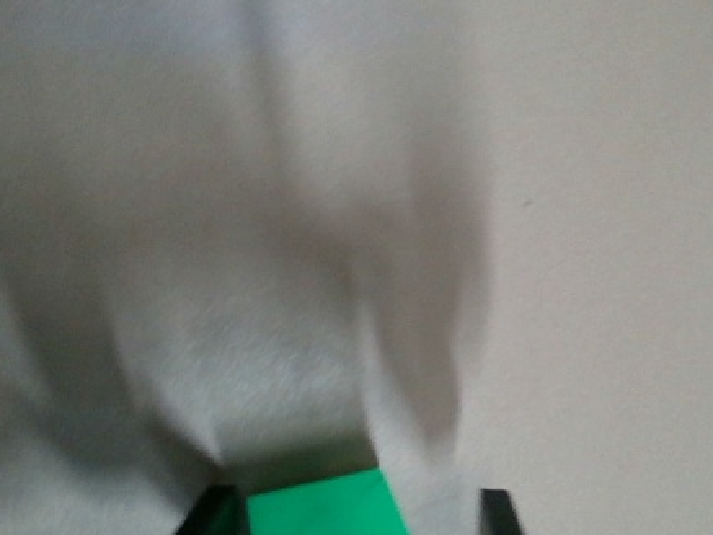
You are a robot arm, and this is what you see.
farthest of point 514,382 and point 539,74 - point 514,382
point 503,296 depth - 15.5 cm
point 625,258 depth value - 16.1 cm
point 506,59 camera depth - 13.6 cm
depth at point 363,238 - 14.2 cm
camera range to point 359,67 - 13.0 cm
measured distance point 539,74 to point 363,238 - 5.3 cm
